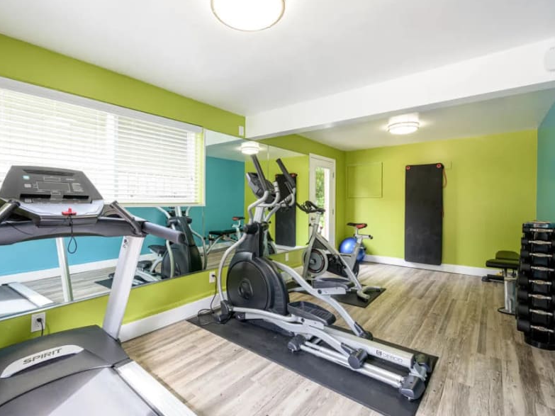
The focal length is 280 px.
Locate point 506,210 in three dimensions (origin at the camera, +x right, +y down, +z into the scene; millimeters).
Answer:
(3688, 24, 4670)

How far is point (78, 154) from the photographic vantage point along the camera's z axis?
90.1 inches

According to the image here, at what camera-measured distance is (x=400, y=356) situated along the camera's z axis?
6.51ft

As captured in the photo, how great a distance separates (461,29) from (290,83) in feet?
4.54

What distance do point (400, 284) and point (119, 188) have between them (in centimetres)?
401

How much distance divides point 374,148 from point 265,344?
15.5 ft

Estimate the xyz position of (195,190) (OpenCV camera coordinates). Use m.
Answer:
(-0.95, -0.20, 3.22)

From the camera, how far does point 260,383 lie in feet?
6.43

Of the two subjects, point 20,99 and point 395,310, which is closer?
point 20,99

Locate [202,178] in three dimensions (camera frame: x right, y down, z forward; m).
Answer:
(-0.89, -0.35, 3.25)

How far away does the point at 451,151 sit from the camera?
16.8 ft

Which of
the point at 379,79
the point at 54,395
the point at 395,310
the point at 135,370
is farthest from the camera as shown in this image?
the point at 395,310

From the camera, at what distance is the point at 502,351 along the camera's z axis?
2451 mm

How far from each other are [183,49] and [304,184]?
10.4 feet

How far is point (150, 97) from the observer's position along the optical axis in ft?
8.90

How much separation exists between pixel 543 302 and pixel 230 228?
3.02 meters

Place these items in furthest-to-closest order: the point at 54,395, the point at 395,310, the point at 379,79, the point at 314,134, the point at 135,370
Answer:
the point at 314,134, the point at 395,310, the point at 379,79, the point at 135,370, the point at 54,395

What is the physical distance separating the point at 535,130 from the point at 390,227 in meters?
2.68

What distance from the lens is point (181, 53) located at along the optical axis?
6.94ft

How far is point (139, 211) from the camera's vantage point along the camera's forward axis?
2.71 meters

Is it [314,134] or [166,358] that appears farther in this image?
[314,134]

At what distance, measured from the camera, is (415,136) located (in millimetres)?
4902

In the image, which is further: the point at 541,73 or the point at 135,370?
the point at 541,73
